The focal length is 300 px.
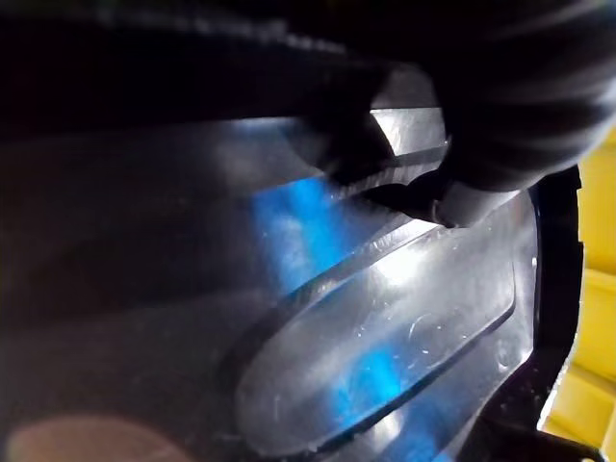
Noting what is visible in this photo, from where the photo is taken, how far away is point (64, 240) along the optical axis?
0.223 ft

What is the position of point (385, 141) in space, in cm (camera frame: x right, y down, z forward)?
(2.5, -3.8, 10.7)

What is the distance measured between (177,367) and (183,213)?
0.040 meters

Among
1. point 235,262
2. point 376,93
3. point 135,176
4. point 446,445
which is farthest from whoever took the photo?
point 446,445

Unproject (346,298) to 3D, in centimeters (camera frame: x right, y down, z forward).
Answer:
(1.2, 1.8, 10.9)

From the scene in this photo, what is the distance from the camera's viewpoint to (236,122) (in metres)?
0.069

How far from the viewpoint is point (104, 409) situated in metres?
0.071

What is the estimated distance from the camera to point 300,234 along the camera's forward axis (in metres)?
0.093

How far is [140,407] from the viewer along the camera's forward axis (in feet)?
0.246

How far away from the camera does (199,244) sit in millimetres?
76

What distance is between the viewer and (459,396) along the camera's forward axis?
0.149m

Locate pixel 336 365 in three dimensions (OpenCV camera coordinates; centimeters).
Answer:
(0.8, 4.3, 11.0)

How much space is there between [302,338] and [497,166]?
0.239 feet

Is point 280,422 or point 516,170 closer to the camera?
point 516,170

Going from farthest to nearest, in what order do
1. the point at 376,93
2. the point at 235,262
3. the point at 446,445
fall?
1. the point at 446,445
2. the point at 376,93
3. the point at 235,262

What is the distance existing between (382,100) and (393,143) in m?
0.015

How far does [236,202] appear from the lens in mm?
75

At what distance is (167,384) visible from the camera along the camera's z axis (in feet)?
0.254

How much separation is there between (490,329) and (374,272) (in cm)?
10.8

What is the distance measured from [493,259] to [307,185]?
13.2 centimetres

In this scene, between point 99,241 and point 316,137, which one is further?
point 316,137

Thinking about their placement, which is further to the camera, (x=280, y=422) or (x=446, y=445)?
(x=446, y=445)

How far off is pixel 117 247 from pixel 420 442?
0.470ft
